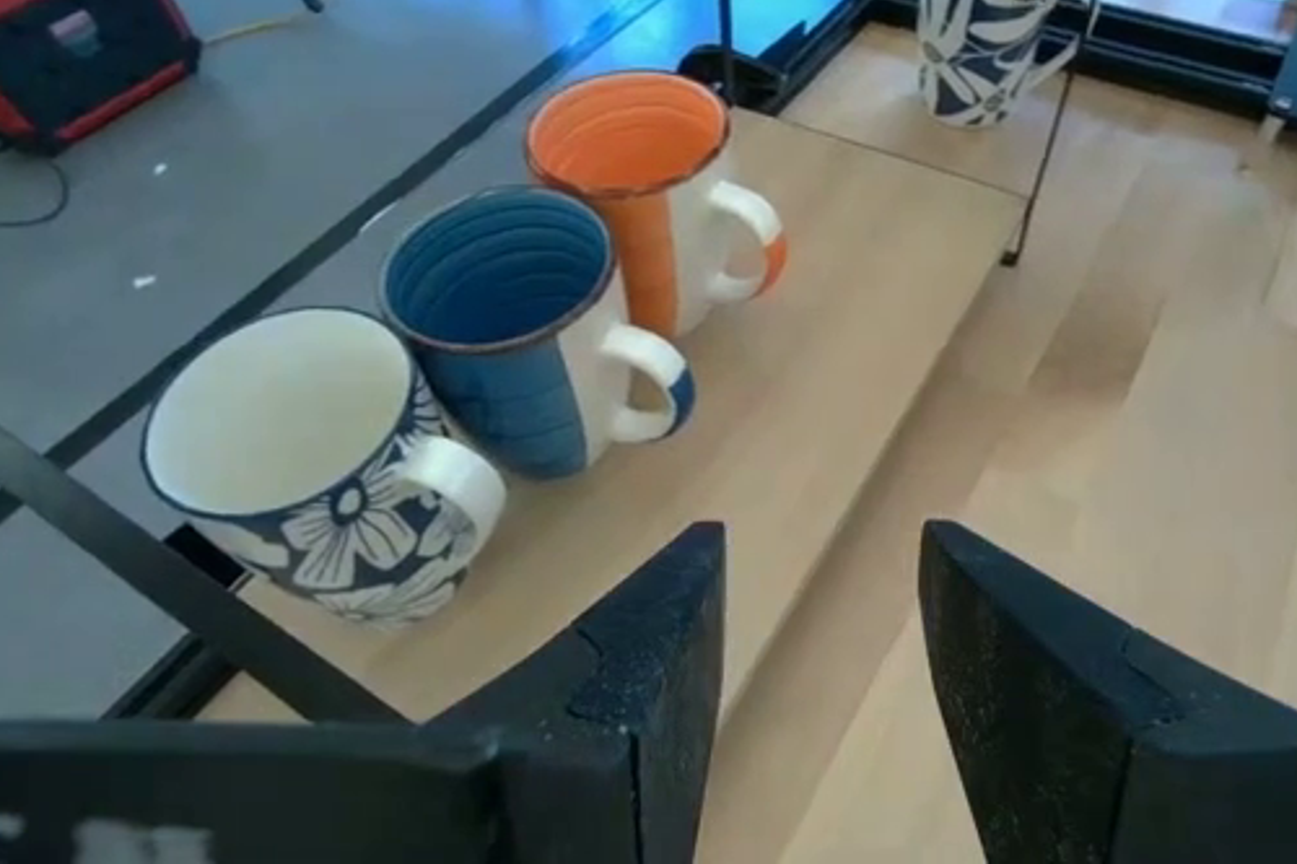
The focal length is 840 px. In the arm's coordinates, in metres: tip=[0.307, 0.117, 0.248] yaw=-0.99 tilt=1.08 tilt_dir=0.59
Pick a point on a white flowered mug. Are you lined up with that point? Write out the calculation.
White flowered mug: pixel (304, 460)
Spot straight below the gripper: below the image
Error right in the image ≈ -0.157 m
Error up in the image ≈ 0.111 m
Image right, in the arm's axes = (cos(yaw), sin(yaw)) = (cos(-0.99), sin(-0.99)) = (0.549, -0.836)
Image up, in the arm's axes = (-sin(yaw), cos(yaw)) = (0.836, 0.549)
Move = error right × image right + error up × image up = -0.157 × (0.549, -0.836) + 0.111 × (0.836, 0.549) = (0.007, 0.192) m
Target = tip + move = (0.307, 0.117) + (0.007, 0.192) = (0.314, 0.309) m
Distance to move = √(0.007² + 0.192²) = 0.192 m
Lined up (within 0.02 m)? 0.192 ≥ 0.02, so no
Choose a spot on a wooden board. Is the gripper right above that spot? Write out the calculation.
Wooden board: pixel (813, 359)
Spot straight below the gripper: below the image
Error right in the image ≈ 0.021 m
Error up in the image ≈ 0.229 m
Image right, in the arm's axes = (cos(yaw), sin(yaw)) = (cos(-0.99), sin(-0.99)) = (0.549, -0.836)
Image up, in the arm's axes = (-sin(yaw), cos(yaw)) = (0.836, 0.549)
Move = error right × image right + error up × image up = 0.021 × (0.549, -0.836) + 0.229 × (0.836, 0.549) = (0.203, 0.108) m
Target = tip + move = (0.307, 0.117) + (0.203, 0.108) = (0.510, 0.225) m
Distance to move = √(0.203² + 0.108²) = 0.230 m
Lined up (within 0.02 m)? 0.230 ≥ 0.02, so no
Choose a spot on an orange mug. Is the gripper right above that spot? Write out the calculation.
Orange mug: pixel (626, 136)
Spot straight below the gripper: below the image
Error right in the image ≈ -0.063 m
Error up in the image ≈ 0.284 m
Image right, in the arm's axes = (cos(yaw), sin(yaw)) = (cos(-0.99), sin(-0.99)) = (0.549, -0.836)
Image up, in the arm's axes = (-sin(yaw), cos(yaw)) = (0.836, 0.549)
Move = error right × image right + error up × image up = -0.063 × (0.549, -0.836) + 0.284 × (0.836, 0.549) = (0.203, 0.209) m
Target = tip + move = (0.307, 0.117) + (0.203, 0.209) = (0.510, 0.326) m
Distance to move = √(0.203² + 0.209²) = 0.291 m
Lined up (within 0.02 m)? 0.291 ≥ 0.02, so no
